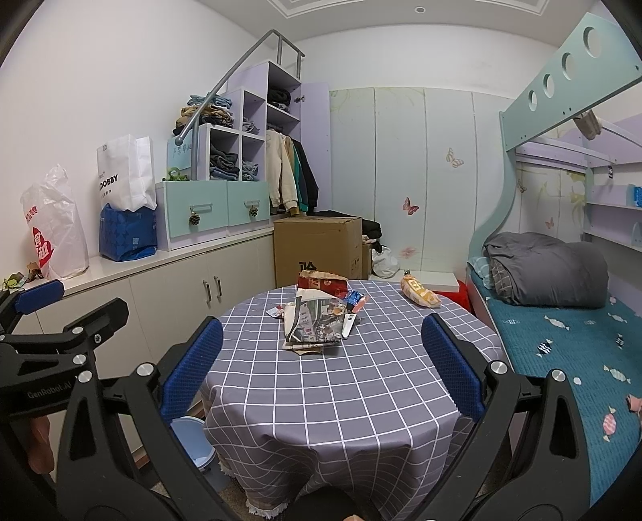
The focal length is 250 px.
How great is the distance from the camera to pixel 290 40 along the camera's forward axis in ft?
5.887

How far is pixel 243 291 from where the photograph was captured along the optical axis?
48.20 inches

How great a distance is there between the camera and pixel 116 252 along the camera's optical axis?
0.719 meters

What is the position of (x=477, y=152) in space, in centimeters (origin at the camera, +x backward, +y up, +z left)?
(-149.7, 71.3, -116.7)

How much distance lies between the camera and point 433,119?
1.573 metres

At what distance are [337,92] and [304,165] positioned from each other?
0.755 m

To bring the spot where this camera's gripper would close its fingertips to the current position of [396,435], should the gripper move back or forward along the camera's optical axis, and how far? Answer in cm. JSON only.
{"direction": "forward", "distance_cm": 8.3}

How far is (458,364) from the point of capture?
72 mm

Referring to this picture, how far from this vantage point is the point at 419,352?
372mm

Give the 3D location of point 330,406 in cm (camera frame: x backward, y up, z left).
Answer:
(-26.8, -20.5, -1.0)

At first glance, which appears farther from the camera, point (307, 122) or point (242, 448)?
point (307, 122)

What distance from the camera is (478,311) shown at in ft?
4.073

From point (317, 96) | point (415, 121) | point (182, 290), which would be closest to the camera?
point (182, 290)

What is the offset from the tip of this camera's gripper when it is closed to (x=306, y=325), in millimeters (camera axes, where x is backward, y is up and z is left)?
(-295, -104, 29)

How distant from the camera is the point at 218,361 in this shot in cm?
35.4

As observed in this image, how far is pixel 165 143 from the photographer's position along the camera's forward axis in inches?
44.06

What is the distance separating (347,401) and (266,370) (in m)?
0.137

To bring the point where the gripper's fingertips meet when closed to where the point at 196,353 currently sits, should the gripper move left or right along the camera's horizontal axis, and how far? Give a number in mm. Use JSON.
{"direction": "left", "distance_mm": 51}

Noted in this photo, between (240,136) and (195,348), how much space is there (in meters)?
1.413

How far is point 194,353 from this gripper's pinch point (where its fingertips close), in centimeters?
7.1

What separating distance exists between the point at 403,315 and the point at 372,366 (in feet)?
0.645

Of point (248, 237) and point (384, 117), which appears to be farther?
point (384, 117)

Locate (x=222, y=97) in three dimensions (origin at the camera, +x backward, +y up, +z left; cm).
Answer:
(-114.7, 85.5, 57.2)

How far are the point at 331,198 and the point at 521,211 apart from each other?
1552mm

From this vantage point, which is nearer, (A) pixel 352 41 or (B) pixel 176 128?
(B) pixel 176 128

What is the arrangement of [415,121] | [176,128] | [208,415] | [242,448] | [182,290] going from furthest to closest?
[415,121], [176,128], [182,290], [208,415], [242,448]

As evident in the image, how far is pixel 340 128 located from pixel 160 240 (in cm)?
157.3
